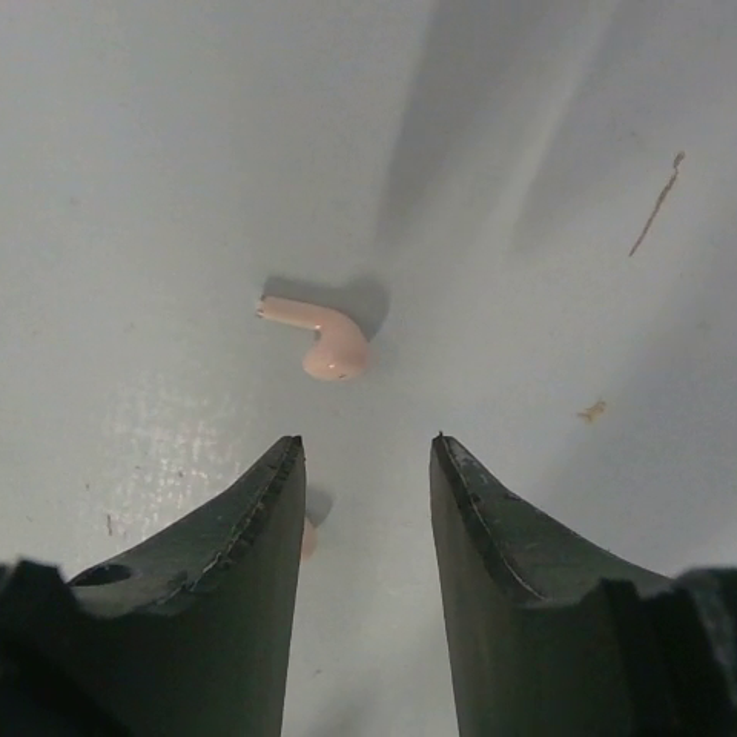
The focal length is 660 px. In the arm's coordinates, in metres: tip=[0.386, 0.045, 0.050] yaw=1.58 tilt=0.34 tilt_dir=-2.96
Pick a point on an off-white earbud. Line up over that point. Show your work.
Off-white earbud: at (333, 361)
Where the gripper would land: (376, 362)
Error right in the image ~ -0.012 m
Error up in the image ~ 0.000 m
Image right, in the arm's axes = (cos(yaw), sin(yaw)) = (cos(1.58), sin(1.58)) = (-0.009, 1.000)
Image up, in the arm's axes = (-sin(yaw), cos(yaw)) = (-1.000, -0.009)
Move = error right * image right + error up * image up = -0.012 * (-0.009, 1.000) + 0.000 * (-1.000, -0.009) = (0.000, -0.012) m
Goal = tip + move = (0.386, 0.045) + (0.000, -0.012) = (0.386, 0.033) m
Distance to move = sqrt(0.000**2 + (-0.012)**2) = 0.012 m
Lined up before the move (within 0.02 m)? 0.012 < 0.02, so yes
